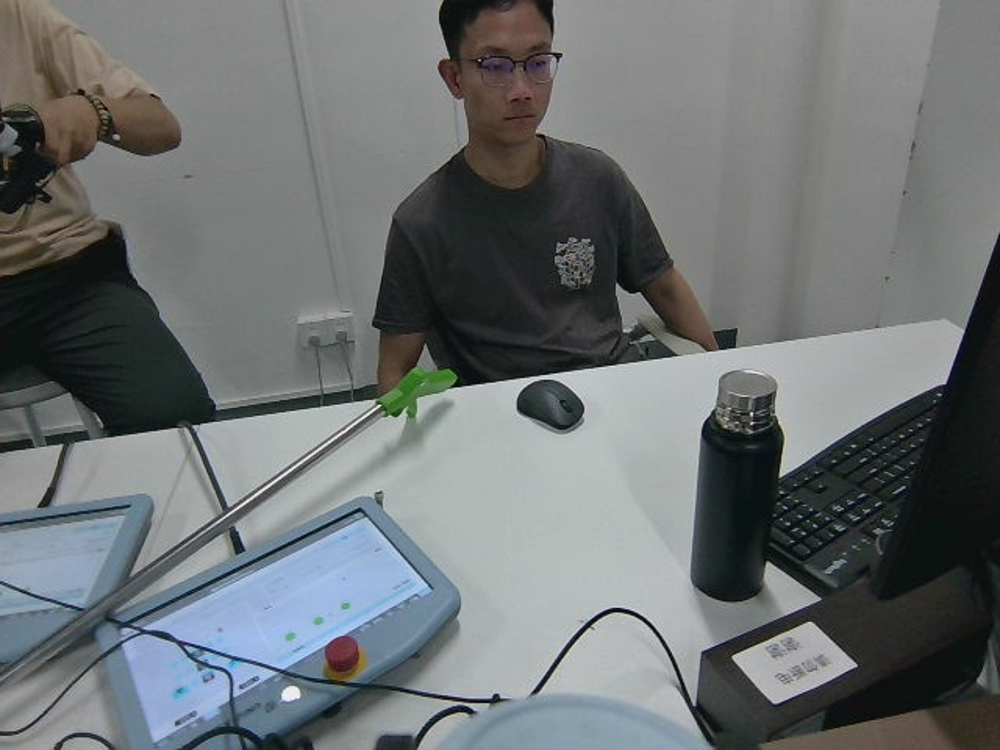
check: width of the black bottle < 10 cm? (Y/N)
Y
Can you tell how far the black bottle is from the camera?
about 62.0 cm
